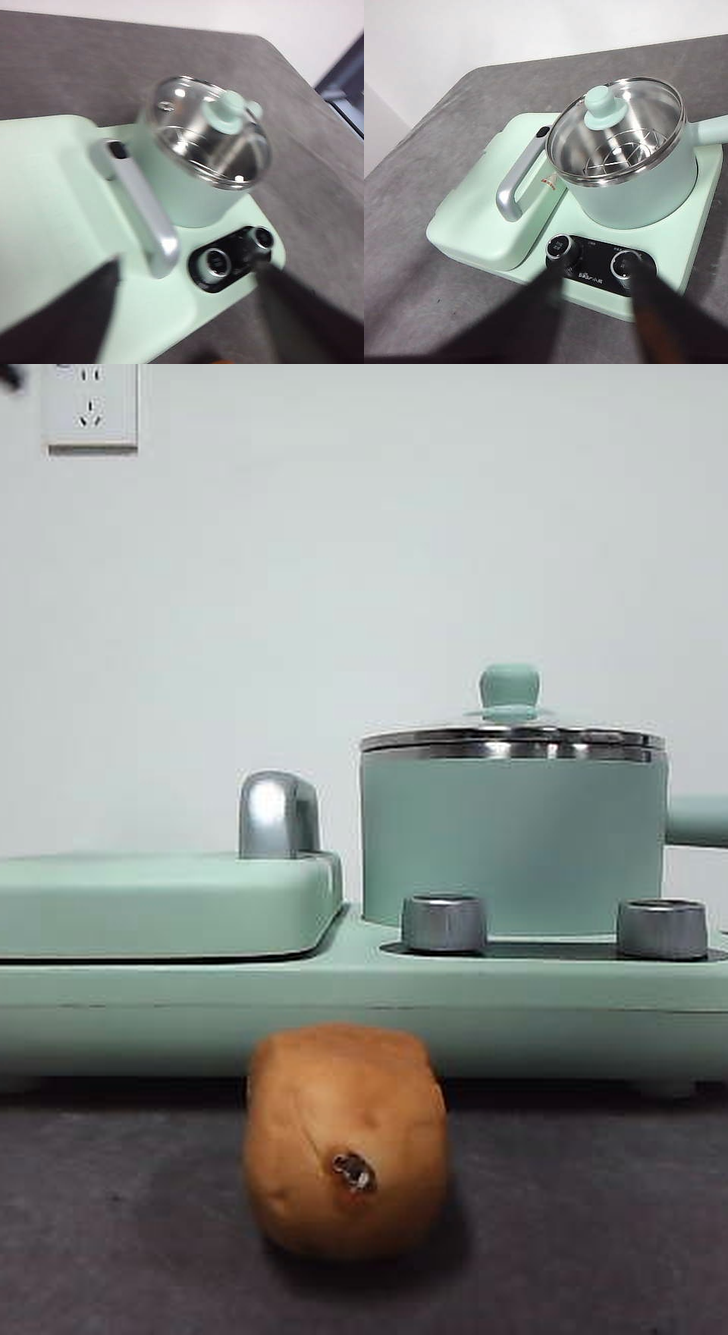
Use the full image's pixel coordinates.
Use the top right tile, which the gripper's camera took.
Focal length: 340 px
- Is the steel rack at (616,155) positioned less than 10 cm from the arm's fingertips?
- no
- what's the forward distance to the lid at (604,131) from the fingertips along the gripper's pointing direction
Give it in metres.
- 0.264 m
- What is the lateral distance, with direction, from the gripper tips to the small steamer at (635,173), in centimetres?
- right: 3.8 cm
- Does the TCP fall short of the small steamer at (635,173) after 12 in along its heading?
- no
